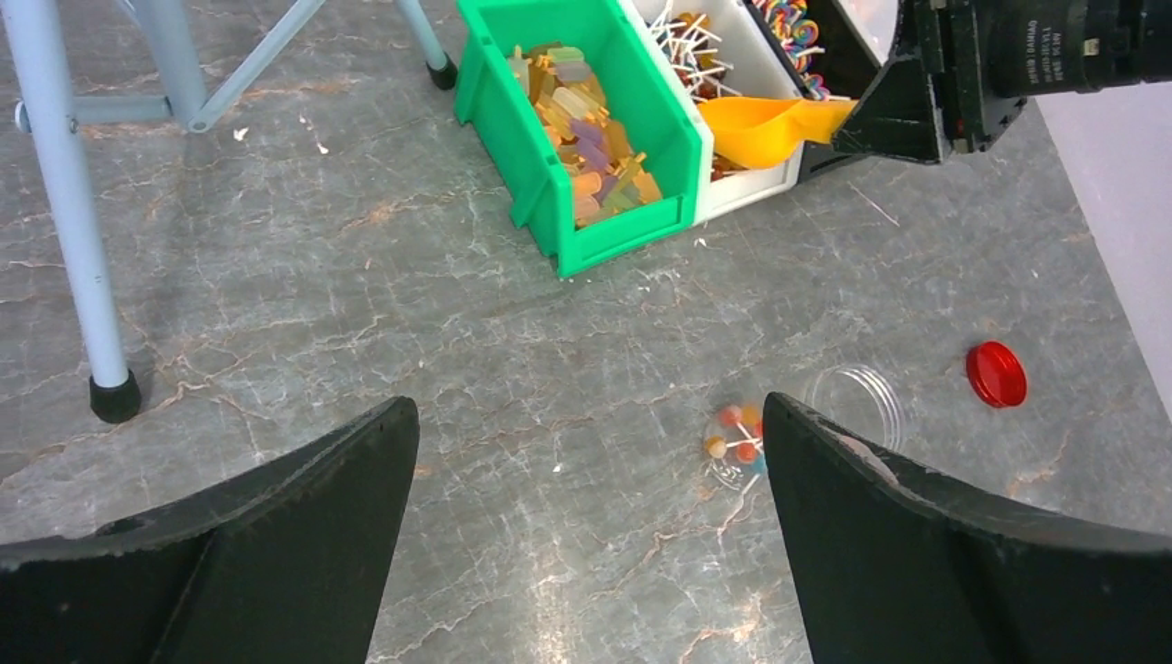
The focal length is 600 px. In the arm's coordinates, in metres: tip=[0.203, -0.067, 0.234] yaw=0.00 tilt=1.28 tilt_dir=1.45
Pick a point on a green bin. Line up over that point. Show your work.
Green bin: at (636, 228)
Spot straight below the gripper: (450, 503)
Gap right in the image ≈ 0.108 m
Gap up in the image ≈ 0.185 m
Image right, in the arm's axes = (cos(yaw), sin(yaw)) = (cos(0.00), sin(0.00)) = (1.000, 0.000)
Image up, in the arm's axes = (-sin(yaw), cos(yaw)) = (0.000, 1.000)
Move = gap right × image right + gap up × image up = 0.108 × (1.000, 0.000) + 0.185 × (0.000, 1.000) = (0.108, 0.185) m
New position = tip + move = (0.203, -0.067) + (0.108, 0.185) = (0.311, 0.118) m
Distance to move = √(0.108² + 0.185²) = 0.214 m
Lined up before the move (within 0.02 m)? 0.214 ≥ 0.02, so no
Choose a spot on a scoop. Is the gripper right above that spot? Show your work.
Scoop: at (763, 127)
Spot straight below the gripper: (450, 503)
Gap right in the image ≈ 0.180 m
Gap up in the image ≈ 0.247 m
Image right, in the arm's axes = (cos(yaw), sin(yaw)) = (cos(0.00), sin(0.00)) = (1.000, 0.000)
Image up, in the arm's axes = (-sin(yaw), cos(yaw)) = (0.000, 1.000)
Move = gap right × image right + gap up × image up = 0.180 × (1.000, 0.000) + 0.247 × (0.000, 1.000) = (0.180, 0.247) m
New position = tip + move = (0.203, -0.067) + (0.180, 0.247) = (0.383, 0.180) m
Distance to move = √(0.180² + 0.247²) = 0.306 m
Lined up (within 0.02 m)? 0.306 ≥ 0.02, so no
